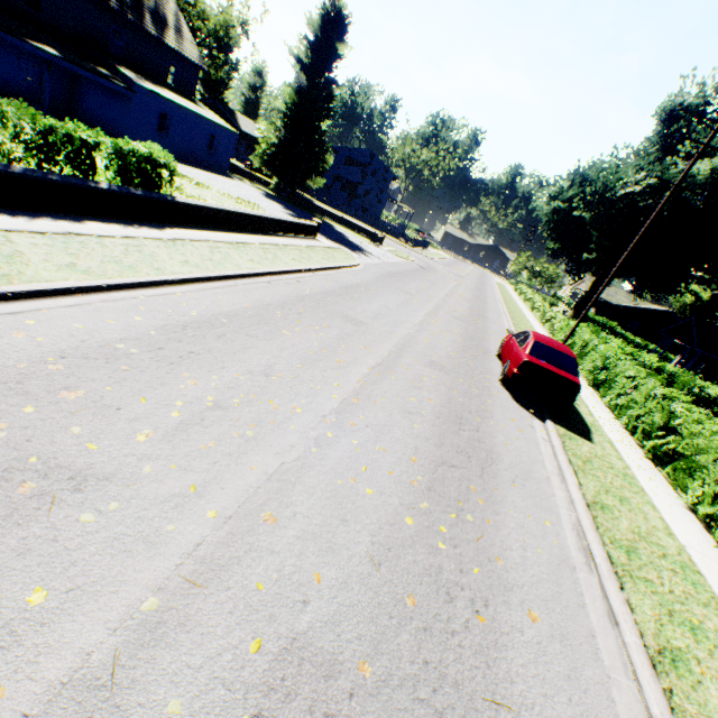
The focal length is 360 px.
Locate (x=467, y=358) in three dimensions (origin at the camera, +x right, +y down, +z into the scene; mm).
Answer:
(3546, -18, 11758)

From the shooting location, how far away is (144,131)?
24281mm

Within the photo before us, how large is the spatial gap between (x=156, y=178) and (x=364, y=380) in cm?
994

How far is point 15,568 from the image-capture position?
96.3 inches

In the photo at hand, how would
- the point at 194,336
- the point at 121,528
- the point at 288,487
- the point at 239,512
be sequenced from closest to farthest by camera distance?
the point at 121,528
the point at 239,512
the point at 288,487
the point at 194,336

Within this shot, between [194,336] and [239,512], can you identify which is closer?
[239,512]

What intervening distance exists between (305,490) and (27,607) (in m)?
2.35

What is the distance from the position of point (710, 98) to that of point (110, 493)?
160ft

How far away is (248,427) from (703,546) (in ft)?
28.2

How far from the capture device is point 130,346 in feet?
16.7

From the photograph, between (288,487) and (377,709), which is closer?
(377,709)

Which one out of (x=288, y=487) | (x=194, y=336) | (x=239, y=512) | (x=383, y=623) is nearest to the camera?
(x=383, y=623)

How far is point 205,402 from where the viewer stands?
4699 mm

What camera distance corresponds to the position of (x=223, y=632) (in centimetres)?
262

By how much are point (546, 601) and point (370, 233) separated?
3265cm

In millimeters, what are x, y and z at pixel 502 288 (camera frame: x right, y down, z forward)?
(19785, -9698, 49656)

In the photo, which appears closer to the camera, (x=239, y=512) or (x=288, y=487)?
(x=239, y=512)

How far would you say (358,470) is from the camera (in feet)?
15.6

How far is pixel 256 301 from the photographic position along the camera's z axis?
28.0 ft

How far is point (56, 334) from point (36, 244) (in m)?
2.95

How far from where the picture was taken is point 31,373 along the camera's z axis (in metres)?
3.96

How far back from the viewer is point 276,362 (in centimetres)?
636

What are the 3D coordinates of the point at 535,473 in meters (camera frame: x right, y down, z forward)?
(3.33, 2.17, 6.76)
